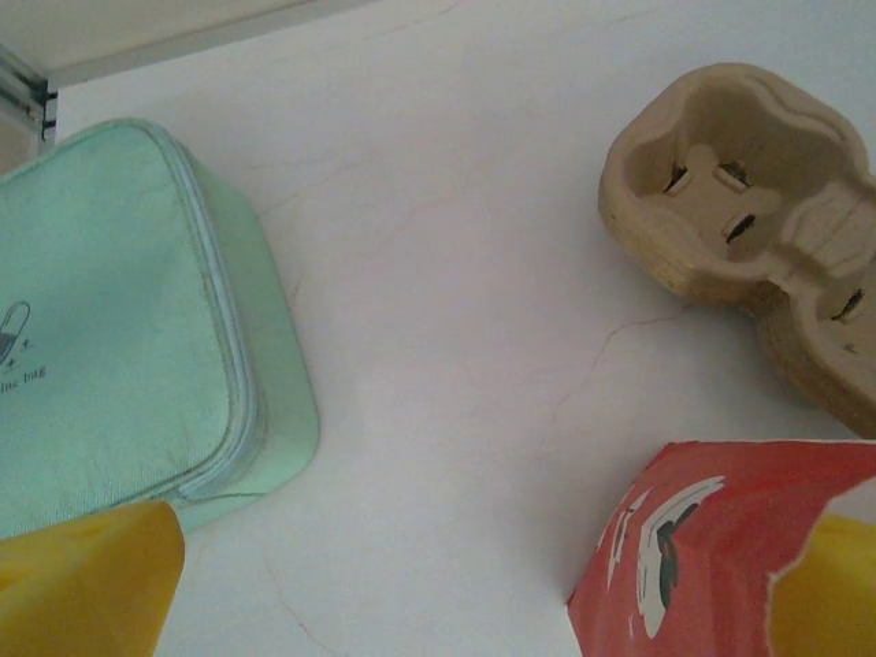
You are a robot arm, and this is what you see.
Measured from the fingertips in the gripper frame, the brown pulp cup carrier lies 160 mm right, 14 mm up and 229 mm forward.
